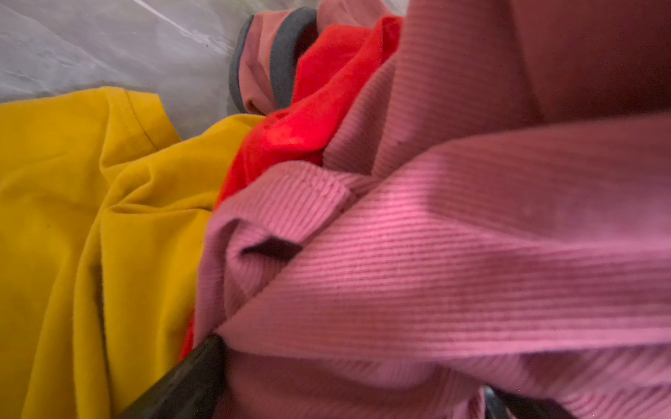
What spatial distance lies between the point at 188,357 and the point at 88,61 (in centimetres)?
18.2

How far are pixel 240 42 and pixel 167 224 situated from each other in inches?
5.40

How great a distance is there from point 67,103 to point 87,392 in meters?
0.132

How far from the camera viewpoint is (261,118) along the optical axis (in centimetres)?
14.5

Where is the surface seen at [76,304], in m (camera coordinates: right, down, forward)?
(-0.098, 0.034, 0.097)

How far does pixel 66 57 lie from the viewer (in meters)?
0.151

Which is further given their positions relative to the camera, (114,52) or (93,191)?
(114,52)

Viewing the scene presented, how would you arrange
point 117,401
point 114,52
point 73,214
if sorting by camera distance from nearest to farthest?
point 117,401 → point 73,214 → point 114,52

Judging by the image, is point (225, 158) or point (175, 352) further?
point (225, 158)

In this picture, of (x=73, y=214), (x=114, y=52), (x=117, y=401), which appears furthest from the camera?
(x=114, y=52)

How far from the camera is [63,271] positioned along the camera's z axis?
0.111 m

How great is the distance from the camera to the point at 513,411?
0.066 metres

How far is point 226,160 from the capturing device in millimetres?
122

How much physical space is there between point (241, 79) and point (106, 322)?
13.9cm

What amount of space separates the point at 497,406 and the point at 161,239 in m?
0.131

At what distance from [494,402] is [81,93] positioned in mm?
228

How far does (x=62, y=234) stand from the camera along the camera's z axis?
0.116 meters

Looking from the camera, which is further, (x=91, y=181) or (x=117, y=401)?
(x=91, y=181)

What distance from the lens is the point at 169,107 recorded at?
0.166 metres

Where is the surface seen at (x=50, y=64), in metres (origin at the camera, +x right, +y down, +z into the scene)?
(-0.164, -0.078, 0.147)

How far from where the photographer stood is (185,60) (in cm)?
17.9

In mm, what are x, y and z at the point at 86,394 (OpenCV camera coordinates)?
(-89, 62, 91)

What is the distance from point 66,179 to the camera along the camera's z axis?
0.413ft
